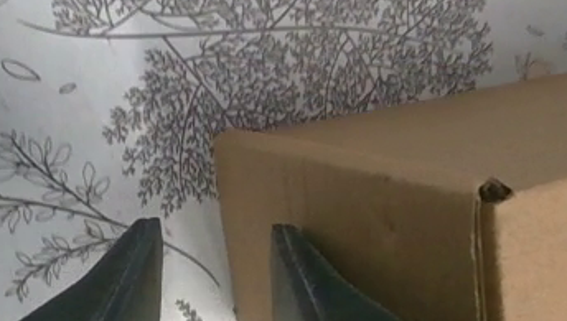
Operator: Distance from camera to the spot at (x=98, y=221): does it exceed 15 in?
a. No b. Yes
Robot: a. No
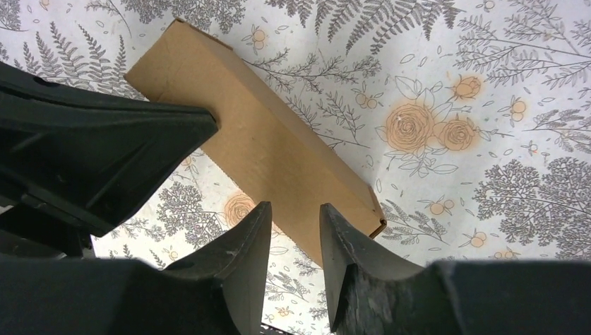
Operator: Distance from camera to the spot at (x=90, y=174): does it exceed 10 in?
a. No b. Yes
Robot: a. No
